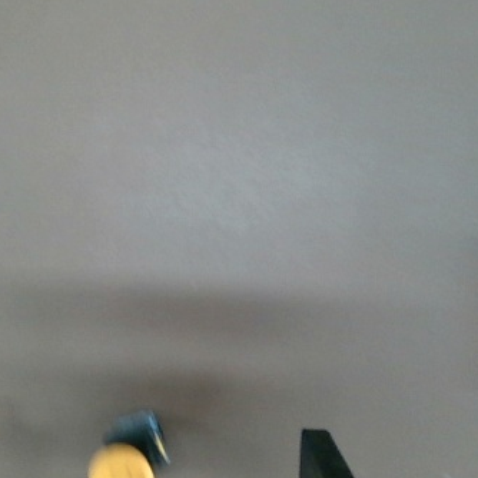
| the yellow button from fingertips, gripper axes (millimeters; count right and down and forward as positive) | [-23, 97, 154] |
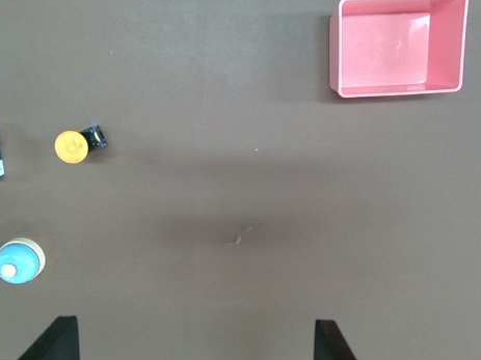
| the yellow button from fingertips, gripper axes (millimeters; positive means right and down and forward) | [-169, -68, 317] |
